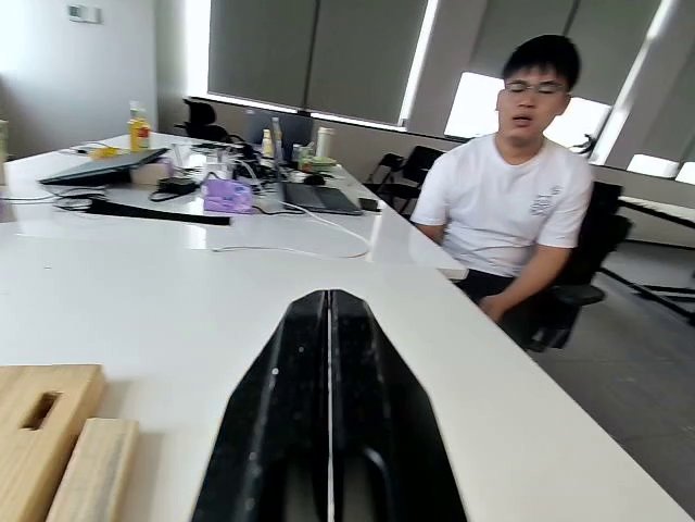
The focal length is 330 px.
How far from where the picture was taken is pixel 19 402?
24.7 cm

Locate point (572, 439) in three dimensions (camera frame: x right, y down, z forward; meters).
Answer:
(0.240, 0.162, 0.336)

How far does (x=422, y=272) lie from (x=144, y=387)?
0.525m

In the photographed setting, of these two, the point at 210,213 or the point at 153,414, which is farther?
the point at 210,213

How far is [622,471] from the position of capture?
1.010 ft

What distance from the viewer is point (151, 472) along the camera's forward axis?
0.792 ft

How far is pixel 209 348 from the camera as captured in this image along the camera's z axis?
0.372m

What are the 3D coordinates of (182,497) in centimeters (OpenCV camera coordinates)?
(-10.6, 15.0, 22.8)

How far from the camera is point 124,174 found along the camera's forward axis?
2.880 ft

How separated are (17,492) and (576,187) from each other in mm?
1268

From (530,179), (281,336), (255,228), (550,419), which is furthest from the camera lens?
(530,179)

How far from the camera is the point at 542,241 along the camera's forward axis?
1.063 meters

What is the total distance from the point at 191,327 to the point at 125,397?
11.4 centimetres

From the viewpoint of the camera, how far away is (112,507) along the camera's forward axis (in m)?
0.209

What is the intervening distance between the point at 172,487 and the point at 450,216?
3.685 feet

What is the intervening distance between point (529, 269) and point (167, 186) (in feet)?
3.618

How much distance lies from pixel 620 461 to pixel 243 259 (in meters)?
0.563

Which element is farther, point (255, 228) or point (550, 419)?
point (255, 228)

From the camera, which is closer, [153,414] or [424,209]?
[153,414]

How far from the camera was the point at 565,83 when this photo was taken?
0.838 meters

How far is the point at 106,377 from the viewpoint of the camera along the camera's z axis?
31.2cm

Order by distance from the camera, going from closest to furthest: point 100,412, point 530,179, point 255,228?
point 100,412 → point 255,228 → point 530,179

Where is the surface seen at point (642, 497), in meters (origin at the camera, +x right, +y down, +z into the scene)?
(0.269, 0.191, 0.284)
